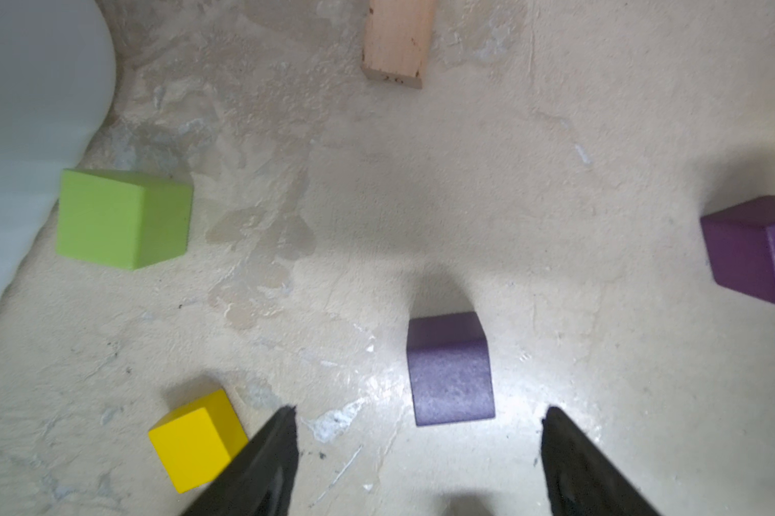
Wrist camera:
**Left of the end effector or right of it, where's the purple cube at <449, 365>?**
right

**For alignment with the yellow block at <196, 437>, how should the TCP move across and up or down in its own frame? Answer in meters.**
left: 0.097 m, then down: 0.054 m

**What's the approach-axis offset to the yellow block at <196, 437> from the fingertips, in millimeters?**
31 mm

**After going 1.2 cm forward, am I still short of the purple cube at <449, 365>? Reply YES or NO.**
YES

